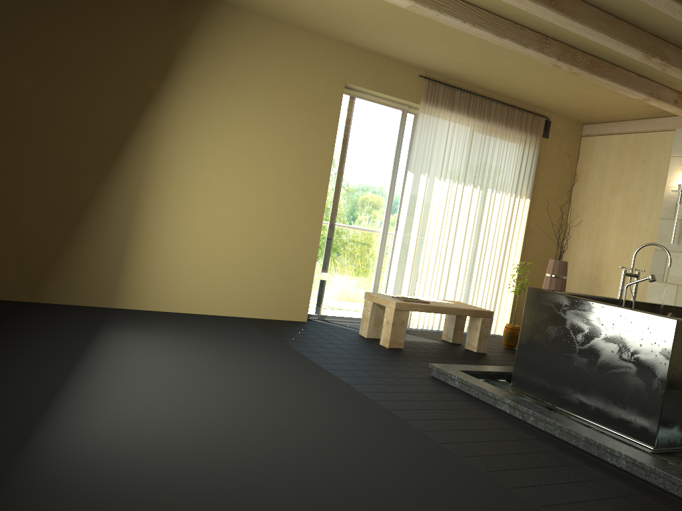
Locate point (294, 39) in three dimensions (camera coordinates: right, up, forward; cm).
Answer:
(-42, 186, 531)

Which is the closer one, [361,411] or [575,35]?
[361,411]

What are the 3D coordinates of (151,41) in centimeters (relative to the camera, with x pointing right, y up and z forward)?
(-152, 165, 475)

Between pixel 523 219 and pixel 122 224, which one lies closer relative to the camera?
pixel 122 224

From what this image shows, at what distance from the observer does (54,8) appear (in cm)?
441

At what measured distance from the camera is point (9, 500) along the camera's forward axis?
1.74 metres

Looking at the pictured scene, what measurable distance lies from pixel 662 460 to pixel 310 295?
331cm

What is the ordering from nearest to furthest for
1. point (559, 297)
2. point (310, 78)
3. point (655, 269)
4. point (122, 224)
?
point (559, 297), point (122, 224), point (310, 78), point (655, 269)

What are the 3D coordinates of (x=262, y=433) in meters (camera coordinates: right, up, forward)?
(-0.35, -0.82, 2.59)

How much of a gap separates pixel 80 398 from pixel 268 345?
1.82 metres

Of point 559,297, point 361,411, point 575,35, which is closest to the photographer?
point 361,411

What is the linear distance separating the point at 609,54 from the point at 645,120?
2.08 meters

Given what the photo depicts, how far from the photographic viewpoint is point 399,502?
2.14 m

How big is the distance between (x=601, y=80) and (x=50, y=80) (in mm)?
4394

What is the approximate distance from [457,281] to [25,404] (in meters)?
4.74

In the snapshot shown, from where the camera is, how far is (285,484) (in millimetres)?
2127

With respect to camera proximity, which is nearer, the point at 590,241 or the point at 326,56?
the point at 326,56

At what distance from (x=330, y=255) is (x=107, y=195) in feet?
7.18

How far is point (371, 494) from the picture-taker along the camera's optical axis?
2.16m

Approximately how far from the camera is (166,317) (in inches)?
190

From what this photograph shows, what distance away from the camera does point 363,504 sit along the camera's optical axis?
6.79ft

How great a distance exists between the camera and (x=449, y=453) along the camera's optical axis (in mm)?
2720

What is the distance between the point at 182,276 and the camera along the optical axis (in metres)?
5.07
